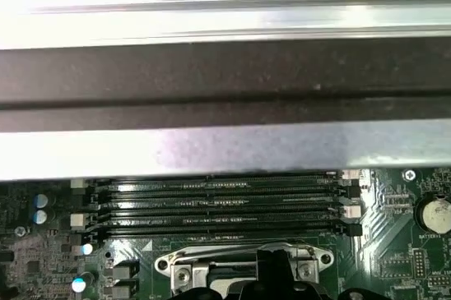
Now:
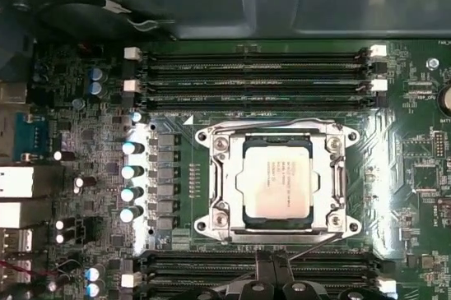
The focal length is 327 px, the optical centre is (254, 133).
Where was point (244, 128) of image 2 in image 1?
[207, 256]
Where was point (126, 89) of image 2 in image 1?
[73, 223]
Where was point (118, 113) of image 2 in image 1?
[67, 241]
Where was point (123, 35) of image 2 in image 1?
hidden
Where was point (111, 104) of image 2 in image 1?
[60, 230]
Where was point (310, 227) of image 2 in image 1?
out of view
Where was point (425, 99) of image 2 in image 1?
[403, 213]
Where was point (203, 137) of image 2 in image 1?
[164, 265]
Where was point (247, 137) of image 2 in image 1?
[211, 267]
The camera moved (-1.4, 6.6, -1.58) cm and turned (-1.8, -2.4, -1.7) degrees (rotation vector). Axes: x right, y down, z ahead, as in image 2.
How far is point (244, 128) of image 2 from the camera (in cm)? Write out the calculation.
Same point in image 1: (207, 256)
Lens distortion: small
Without the rotation = (207, 256) rotated by (1.8, 2.4, 1.7) degrees = (218, 243)
Shift in y = 243 - 128 = 115 px
Pixels from centre = 243 - 133 = 110 px
Depth = (focal length · move down - pixels from centre · move ahead) / shift = (327 · 6.6 - 110 · (-1.58)) / 115 = (2158.2 - (-173.8)) / 115 = 2332 / 115 = 20.3 cm
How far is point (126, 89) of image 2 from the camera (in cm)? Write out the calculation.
Same point in image 1: (73, 223)
Lens distortion: small
Without the rotation = (73, 223) rotated by (1.8, 2.4, 1.7) degrees = (89, 205)
Shift in y = 205 - 89 = 116 px
Pixels from centre = 205 - 133 = 72 px
Depth = (focal length · move down - pixels from centre · move ahead) / shift = (327 · 6.6 - 72 · (-1.58)) / 116 = (2158.2 - (-113.76)) / 116 = 2271.96 / 116 = 19.6 cm
